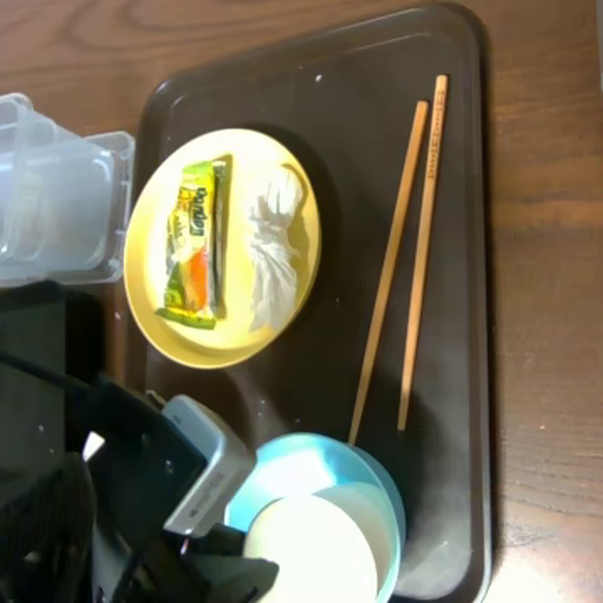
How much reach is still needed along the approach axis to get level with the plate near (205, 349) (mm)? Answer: 296 millimetres.
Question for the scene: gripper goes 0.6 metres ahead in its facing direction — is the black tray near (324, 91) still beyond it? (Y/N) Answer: N.
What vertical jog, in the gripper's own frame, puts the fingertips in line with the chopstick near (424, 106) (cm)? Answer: Up by 3.7 centimetres.
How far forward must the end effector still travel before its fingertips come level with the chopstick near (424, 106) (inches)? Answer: 12.5 inches.
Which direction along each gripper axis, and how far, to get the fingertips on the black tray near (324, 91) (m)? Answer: Left by 0.022 metres, up by 0.044 metres, forward by 0.364 metres.
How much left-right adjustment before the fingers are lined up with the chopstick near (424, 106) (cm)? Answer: Right by 4.8 centimetres.
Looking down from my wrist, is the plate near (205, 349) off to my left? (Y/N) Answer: Y.
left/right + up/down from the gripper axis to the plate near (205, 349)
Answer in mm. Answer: Left by 115 millimetres, down by 140 millimetres.
